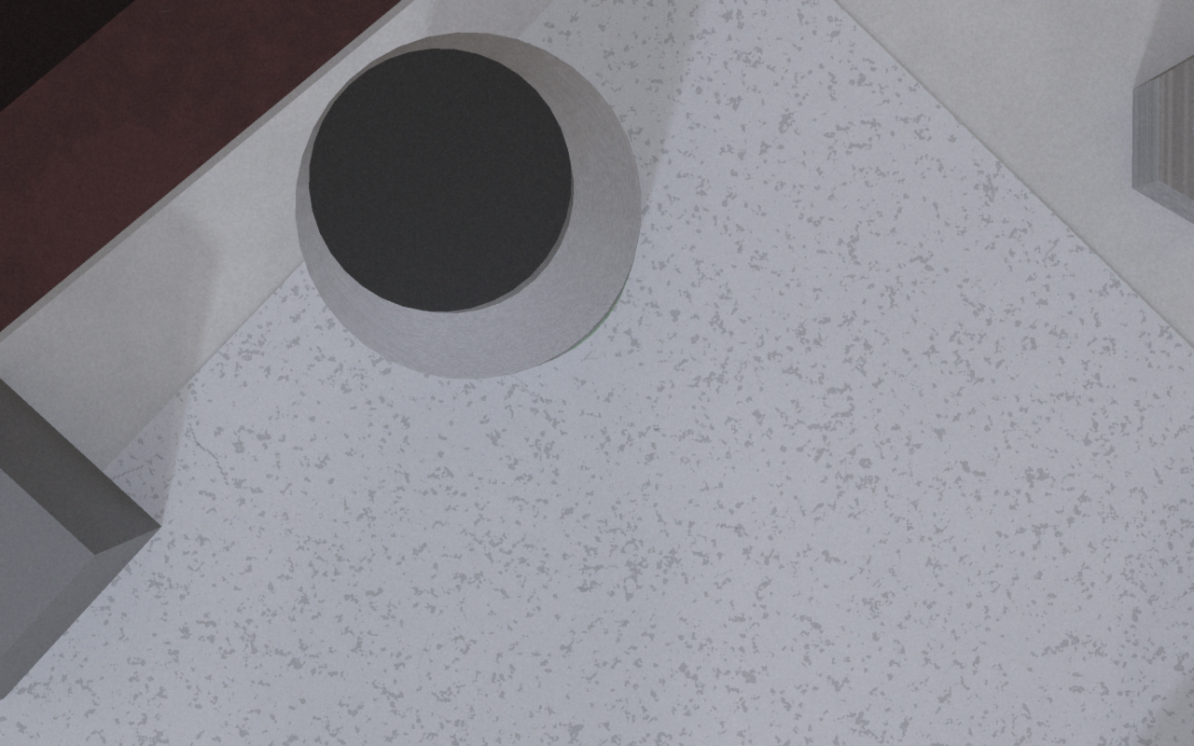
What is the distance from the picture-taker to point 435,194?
20.4 centimetres

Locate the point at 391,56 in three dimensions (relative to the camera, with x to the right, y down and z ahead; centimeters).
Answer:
(-2.8, -4.3, 24.1)

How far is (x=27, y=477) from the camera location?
302 millimetres

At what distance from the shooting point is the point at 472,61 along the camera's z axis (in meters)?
0.20

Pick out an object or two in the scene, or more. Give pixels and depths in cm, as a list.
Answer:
- bottle (468,206): 20.4 cm

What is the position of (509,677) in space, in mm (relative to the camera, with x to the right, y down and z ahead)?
(-16, 58, 339)

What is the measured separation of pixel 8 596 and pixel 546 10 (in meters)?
0.14

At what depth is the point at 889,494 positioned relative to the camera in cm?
33.8

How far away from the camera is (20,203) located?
1.16 metres

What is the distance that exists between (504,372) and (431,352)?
1.2cm

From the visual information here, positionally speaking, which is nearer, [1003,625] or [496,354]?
[496,354]

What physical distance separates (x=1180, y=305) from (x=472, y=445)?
13.6 cm

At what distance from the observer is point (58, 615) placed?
1.033 ft

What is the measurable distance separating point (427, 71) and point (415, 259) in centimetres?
2.1

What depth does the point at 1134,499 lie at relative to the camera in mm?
338

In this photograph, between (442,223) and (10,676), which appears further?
(10,676)

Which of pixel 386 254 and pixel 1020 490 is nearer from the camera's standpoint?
pixel 386 254

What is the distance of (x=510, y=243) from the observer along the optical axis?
20.5 cm
